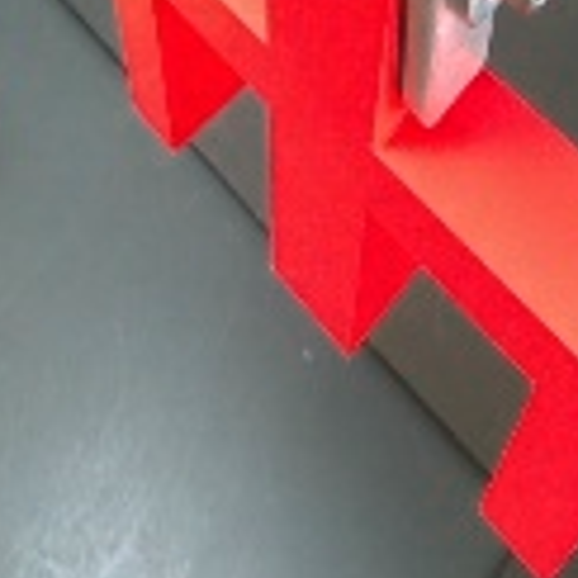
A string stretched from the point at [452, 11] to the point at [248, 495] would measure 0.287 m.
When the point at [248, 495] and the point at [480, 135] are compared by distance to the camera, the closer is the point at [480, 135].
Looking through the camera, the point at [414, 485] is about 0.380 m away.
